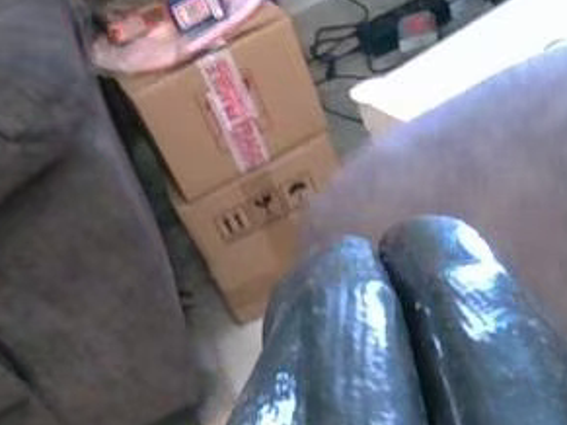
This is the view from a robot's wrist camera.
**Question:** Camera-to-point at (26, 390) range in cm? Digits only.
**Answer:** 91.6

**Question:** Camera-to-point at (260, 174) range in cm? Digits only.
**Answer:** 110.1

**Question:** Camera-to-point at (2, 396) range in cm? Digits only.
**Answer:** 90.2

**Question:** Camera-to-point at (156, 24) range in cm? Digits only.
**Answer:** 112.4

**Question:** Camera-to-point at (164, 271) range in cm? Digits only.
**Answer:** 91.3

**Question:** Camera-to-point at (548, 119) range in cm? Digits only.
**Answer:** 37.7

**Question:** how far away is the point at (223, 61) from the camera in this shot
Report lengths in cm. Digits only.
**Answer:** 102.0

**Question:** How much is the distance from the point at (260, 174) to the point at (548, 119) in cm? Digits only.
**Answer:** 74.2

